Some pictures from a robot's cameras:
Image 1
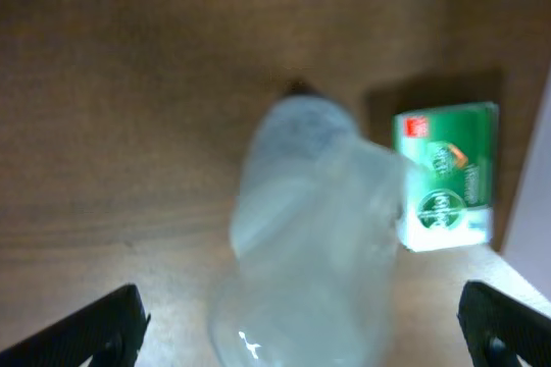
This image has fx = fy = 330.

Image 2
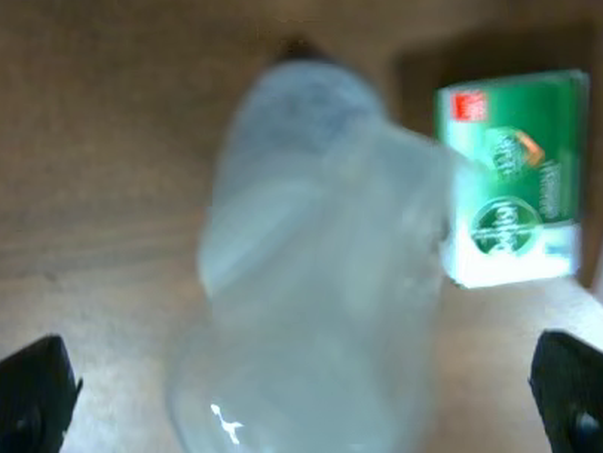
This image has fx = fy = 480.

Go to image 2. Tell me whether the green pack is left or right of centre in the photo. Right.
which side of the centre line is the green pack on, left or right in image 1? Right.
